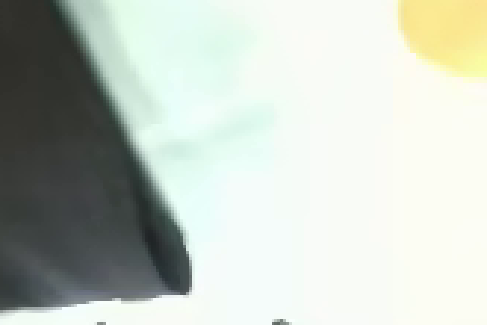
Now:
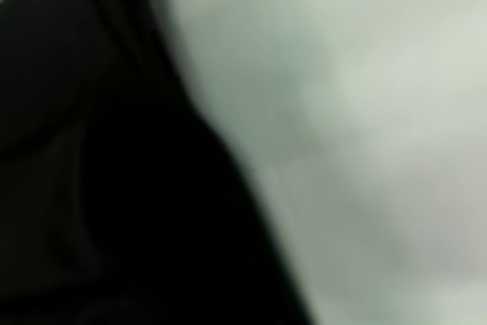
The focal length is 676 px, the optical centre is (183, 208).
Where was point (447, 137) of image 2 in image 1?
out of view
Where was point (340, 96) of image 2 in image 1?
out of view
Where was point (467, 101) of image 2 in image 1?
out of view
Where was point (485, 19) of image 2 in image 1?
out of view
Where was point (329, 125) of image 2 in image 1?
out of view
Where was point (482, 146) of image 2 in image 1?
out of view
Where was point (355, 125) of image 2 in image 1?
out of view
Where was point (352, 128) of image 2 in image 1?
out of view
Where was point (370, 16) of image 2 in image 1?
out of view
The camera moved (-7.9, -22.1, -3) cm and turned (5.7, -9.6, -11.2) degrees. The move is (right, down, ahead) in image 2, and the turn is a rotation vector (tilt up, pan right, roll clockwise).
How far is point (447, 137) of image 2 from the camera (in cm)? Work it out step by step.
In image 1: out of view, so can't triangulate
Depth by eye ≈ 15.2 cm
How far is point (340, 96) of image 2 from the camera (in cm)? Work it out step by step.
In image 1: out of view, so can't triangulate
Depth by eye ≈ 16.3 cm
